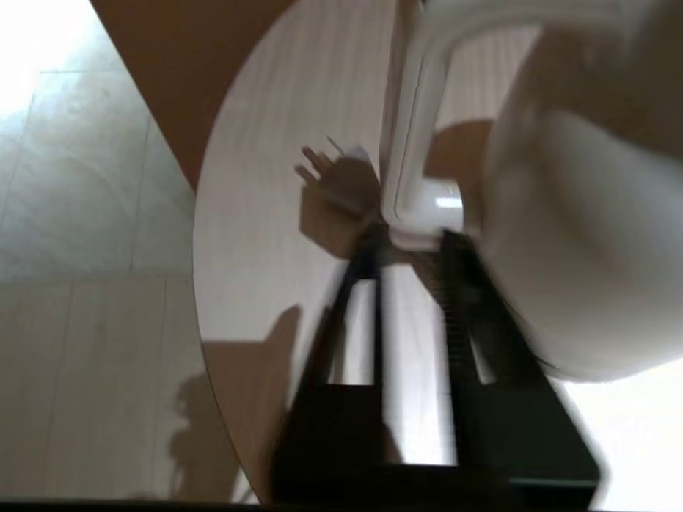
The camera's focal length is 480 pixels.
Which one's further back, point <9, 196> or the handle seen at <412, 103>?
Point <9, 196>

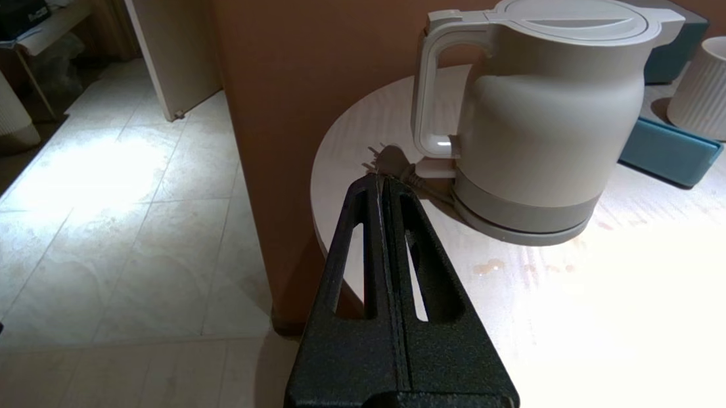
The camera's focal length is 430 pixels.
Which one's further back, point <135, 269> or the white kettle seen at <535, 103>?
Point <135, 269>

